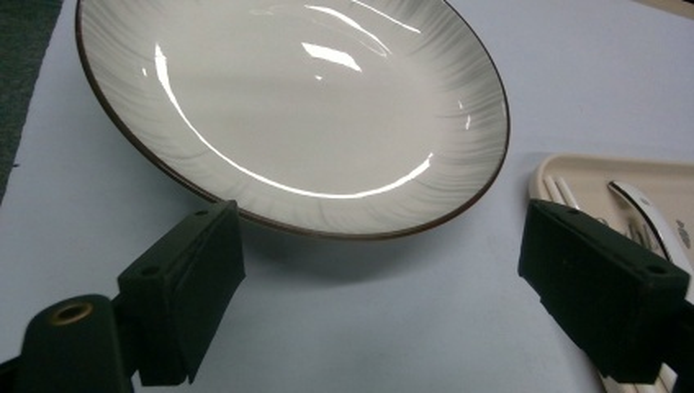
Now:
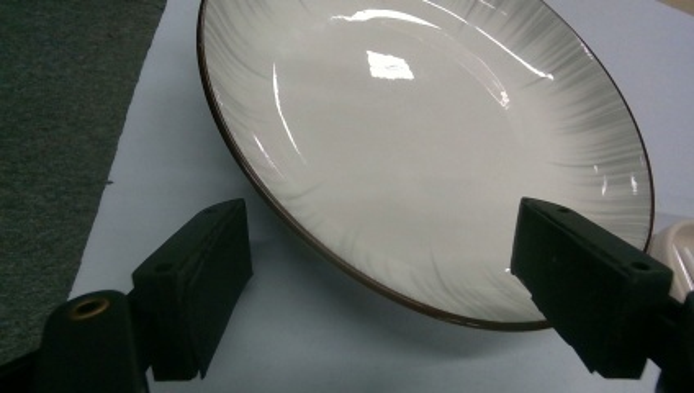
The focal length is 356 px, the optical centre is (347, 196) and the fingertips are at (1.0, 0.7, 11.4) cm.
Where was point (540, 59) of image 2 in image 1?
[423, 28]
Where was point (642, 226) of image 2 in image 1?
[498, 155]
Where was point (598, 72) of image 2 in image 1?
[468, 34]
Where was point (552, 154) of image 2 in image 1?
[438, 109]
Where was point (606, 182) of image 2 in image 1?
[477, 126]
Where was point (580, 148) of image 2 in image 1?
[458, 101]
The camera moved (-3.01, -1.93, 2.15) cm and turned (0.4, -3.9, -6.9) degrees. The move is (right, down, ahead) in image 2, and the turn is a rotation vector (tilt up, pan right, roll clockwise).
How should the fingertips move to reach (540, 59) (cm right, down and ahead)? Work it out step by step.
Same point in image 1: (423, 28)
Lens distortion: small
With the camera's turn undone = (423, 28) rotated by (-0.4, 3.9, 6.9) degrees = (468, 40)
Parallax in x = 468 - 540 = -72 px
Pixels from centre = 468 - 347 = 121 px
Depth = (focal length · move right - pixels from centre · move ahead) / parallax = (356 · (-3.01) - 121 · 2.15) / (-72) = (-1071.56 - 260.15) / (-72) = -1331.71 / (-72) = 18.5 cm
Right of the camera ≈ 10.2 cm
Down from the camera ≈ -7.2 cm
Offset = (right, down, depth) - fingertips = (10.2, -7.2, 18.5) - (1.0, 0.7, 11.4) = (9.2, -7.9, 7.1) cm
Would closing now pinch that exact spot? no
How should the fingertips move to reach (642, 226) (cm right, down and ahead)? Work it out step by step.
Same point in image 1: (498, 155)
Lens distortion: small
With the camera's turn undone = (498, 155) rotated by (-0.4, 3.9, 6.9) degrees = (531, 177)
Parallax in x = 531 - 642 = -111 px
Pixels from centre = 531 - 347 = 184 px
Depth = (focal length · move right - pixels from centre · move ahead) / parallax = (356 · (-3.01) - 184 · 2.15) / (-111) = (-1071.56 - 395.6) / (-111) = -1467.16 / (-111) = 13.2 cm
Right of the camera ≈ 11.1 cm
Down from the camera ≈ 1.1 cm
Offset = (right, down, depth) - fingertips = (11.1, 1.1, 13.2) - (1.0, 0.7, 11.4) = (10.1, 0.4, 1.8) cm
Would closing now pinch that exact spot? no
